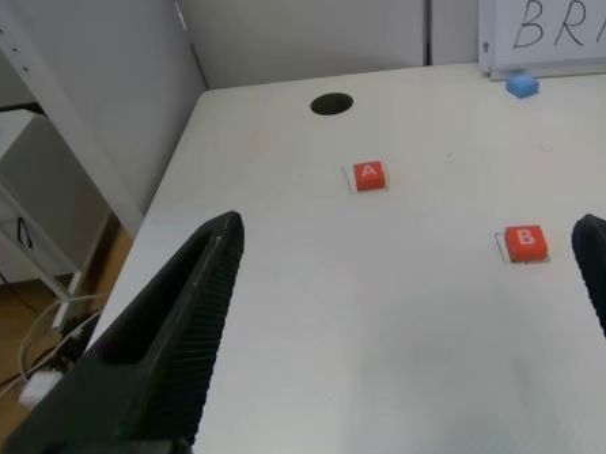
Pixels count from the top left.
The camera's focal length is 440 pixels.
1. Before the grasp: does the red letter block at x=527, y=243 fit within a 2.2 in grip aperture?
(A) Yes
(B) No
(A) Yes
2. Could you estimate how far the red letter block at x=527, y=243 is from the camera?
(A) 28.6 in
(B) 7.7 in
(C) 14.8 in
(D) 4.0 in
(C) 14.8 in
